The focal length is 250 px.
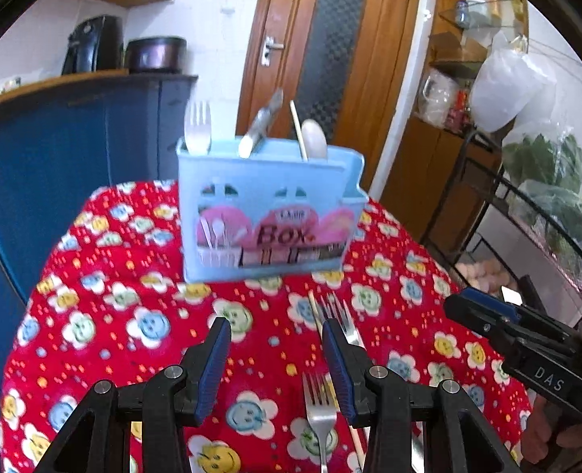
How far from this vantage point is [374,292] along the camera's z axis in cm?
26.8

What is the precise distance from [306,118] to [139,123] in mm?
879

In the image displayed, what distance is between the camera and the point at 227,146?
0.23 metres

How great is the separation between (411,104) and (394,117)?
5.68 inches

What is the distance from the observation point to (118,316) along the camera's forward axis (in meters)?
0.18

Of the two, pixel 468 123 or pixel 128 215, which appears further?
pixel 468 123

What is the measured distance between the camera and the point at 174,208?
14.15 inches

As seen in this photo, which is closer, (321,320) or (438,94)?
(321,320)

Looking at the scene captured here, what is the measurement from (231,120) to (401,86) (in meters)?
1.00

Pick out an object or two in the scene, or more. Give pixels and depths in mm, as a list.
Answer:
- fork (198,128): 207 mm
- chopstick (298,130): 246 mm
- light blue utensil box (268,217): 216 mm
- red flowered tablecloth (122,338): 161 mm
- knife (262,124): 222 mm

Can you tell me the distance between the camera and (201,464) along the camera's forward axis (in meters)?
0.10

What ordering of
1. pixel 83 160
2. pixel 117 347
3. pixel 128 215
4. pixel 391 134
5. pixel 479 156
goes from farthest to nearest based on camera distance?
pixel 391 134
pixel 479 156
pixel 83 160
pixel 128 215
pixel 117 347

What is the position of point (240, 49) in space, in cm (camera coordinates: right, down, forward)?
(-24.9, -101.5, 104.4)

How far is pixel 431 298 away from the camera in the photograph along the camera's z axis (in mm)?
283

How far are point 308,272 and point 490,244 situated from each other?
2.049ft

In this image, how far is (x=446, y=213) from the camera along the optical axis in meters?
0.81

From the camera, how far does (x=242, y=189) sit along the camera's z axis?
0.20 m

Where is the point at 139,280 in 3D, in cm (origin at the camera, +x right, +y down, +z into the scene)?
(-16.1, 4.4, 22.7)
